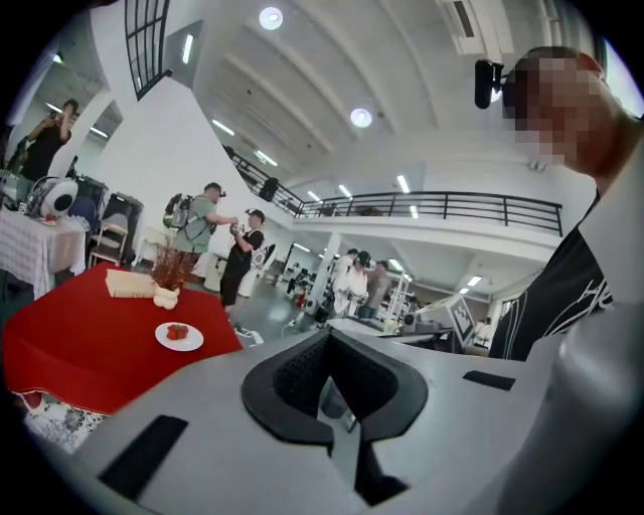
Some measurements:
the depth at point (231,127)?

about 149.6 inches

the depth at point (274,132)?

about 172.8 inches

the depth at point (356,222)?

about 140.0 inches

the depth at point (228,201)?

about 110.2 inches

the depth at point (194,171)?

about 84.7 inches

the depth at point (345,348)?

about 3.4 inches

